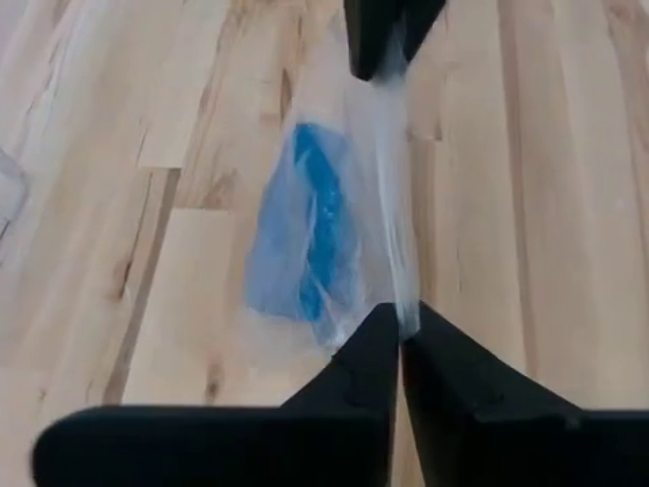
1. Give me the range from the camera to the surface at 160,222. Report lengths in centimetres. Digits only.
29.6
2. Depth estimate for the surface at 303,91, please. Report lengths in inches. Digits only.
12.9
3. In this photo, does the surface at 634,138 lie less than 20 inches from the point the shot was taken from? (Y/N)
Y
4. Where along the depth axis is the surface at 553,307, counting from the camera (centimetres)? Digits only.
24.1
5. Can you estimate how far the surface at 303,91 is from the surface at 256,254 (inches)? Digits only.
5.2
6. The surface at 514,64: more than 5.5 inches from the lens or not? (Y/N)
Y
